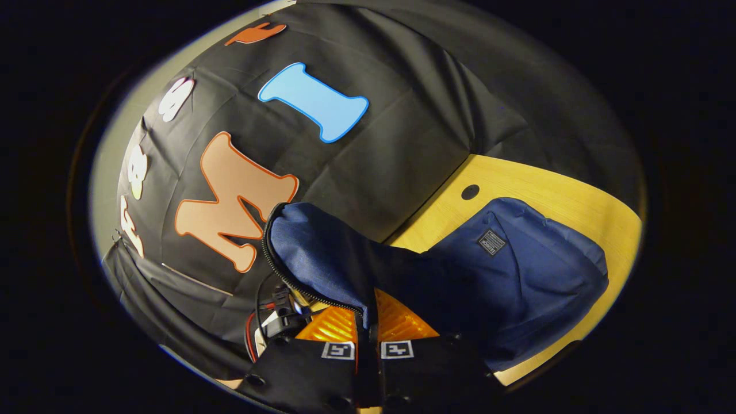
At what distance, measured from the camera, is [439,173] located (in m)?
0.510

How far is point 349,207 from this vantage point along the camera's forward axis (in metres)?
0.480

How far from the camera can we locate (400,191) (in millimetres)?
499

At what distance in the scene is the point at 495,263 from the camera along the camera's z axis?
227 mm

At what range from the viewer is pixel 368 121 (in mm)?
413

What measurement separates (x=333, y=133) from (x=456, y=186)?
38.3cm

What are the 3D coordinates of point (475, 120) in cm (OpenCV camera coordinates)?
(34.8, -33.3, 44.8)

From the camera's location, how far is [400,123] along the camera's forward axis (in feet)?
1.403

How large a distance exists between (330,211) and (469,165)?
0.454 meters

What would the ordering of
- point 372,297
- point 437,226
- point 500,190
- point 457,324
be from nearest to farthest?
point 372,297 < point 457,324 < point 500,190 < point 437,226

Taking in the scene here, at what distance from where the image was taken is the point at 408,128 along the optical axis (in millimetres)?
436

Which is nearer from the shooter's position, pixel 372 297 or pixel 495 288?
pixel 372 297

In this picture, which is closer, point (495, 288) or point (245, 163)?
point (495, 288)

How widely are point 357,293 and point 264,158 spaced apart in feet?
1.408

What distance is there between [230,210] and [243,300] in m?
0.402

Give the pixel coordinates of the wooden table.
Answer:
(552,190)

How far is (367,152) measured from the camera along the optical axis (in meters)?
0.440

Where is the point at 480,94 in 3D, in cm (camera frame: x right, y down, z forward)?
(35.5, -41.9, 38.3)
